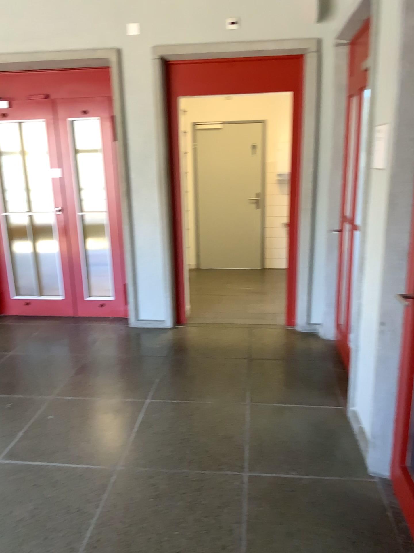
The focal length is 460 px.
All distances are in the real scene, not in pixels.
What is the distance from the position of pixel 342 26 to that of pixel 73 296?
11.1 feet

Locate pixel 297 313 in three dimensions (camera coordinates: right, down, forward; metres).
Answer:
(0.85, 0.40, 4.27)

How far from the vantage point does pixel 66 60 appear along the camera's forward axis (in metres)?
3.93

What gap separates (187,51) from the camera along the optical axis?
149 inches

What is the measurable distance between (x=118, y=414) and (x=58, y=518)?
0.85m

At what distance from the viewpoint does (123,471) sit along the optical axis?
2.38m

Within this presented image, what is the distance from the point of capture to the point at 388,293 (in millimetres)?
2062

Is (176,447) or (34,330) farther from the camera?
(34,330)

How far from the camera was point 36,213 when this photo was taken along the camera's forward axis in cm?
452

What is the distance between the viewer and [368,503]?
6.91 ft

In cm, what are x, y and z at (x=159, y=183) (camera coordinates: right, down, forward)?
(-41, -77, 406)

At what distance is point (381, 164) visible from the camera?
1.98 metres

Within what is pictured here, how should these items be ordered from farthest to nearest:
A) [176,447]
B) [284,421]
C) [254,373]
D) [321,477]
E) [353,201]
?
[254,373]
[353,201]
[284,421]
[176,447]
[321,477]

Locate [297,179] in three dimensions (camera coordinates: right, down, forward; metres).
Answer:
(0.80, -0.79, 3.99)

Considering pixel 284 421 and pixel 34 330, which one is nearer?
pixel 284 421

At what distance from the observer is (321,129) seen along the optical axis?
151 inches

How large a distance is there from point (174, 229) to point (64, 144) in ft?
4.35

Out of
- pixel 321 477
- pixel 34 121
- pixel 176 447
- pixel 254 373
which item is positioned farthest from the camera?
pixel 34 121

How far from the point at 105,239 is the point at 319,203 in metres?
2.07

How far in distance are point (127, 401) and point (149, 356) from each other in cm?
71

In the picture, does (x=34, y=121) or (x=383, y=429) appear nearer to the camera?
(x=383, y=429)

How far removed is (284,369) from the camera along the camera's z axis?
347cm

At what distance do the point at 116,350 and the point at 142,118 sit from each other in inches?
78.0
